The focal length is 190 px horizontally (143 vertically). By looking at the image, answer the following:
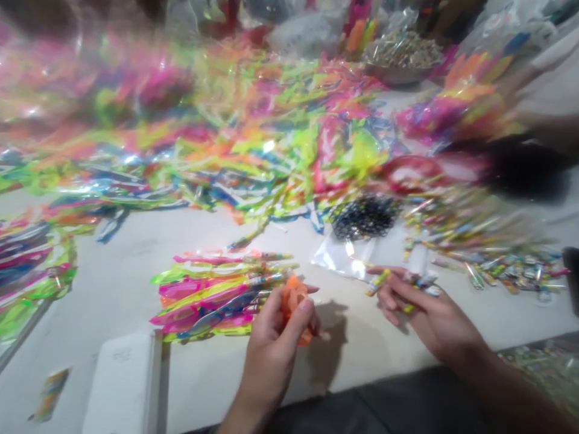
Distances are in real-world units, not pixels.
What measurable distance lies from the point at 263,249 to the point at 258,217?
0.315ft

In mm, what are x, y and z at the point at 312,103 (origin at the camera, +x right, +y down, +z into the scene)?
(80, -505, 639)

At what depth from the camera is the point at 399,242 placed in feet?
1.193

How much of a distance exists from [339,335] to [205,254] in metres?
0.286

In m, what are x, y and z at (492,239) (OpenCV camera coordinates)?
(0.396, 0.057, 0.329)

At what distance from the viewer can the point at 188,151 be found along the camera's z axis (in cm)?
54.8

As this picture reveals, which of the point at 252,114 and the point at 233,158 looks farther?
the point at 252,114

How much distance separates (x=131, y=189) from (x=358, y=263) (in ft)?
1.806

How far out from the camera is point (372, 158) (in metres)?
0.416

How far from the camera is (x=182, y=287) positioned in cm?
31.1

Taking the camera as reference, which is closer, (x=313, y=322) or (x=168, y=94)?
(x=313, y=322)

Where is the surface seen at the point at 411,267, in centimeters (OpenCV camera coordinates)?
(23.0, 12.5, 33.3)

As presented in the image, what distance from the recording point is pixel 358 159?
1.370ft

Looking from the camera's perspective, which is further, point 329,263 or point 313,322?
point 329,263

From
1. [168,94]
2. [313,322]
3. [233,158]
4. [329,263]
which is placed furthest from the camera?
[168,94]

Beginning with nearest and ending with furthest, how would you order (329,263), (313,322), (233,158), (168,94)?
(313,322)
(329,263)
(233,158)
(168,94)

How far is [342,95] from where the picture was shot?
0.631m

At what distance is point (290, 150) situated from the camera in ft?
1.560

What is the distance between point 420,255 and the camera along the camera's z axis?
1.119 feet

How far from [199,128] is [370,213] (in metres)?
0.599

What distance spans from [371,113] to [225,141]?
0.488 meters

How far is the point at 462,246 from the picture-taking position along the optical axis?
327 mm

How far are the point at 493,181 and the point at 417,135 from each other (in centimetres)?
28.7
